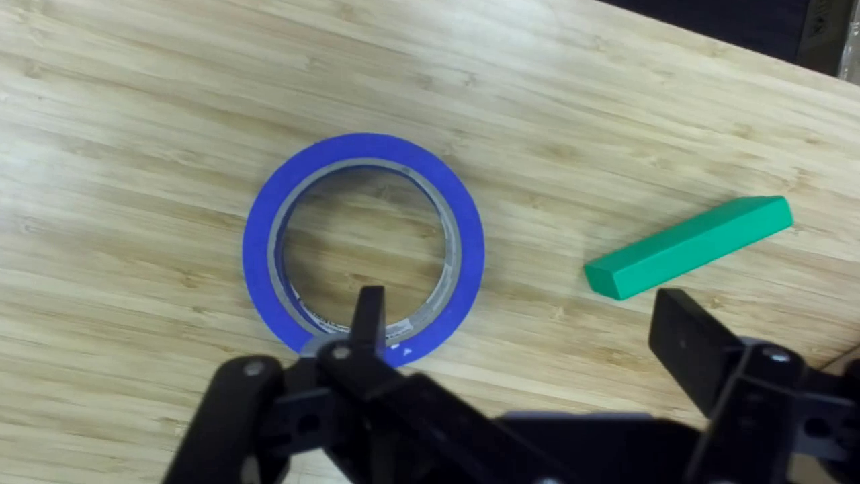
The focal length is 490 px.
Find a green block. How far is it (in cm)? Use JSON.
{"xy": [689, 247], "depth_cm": 22.1}
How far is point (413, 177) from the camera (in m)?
0.208
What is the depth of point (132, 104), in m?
0.210
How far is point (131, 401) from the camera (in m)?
0.222
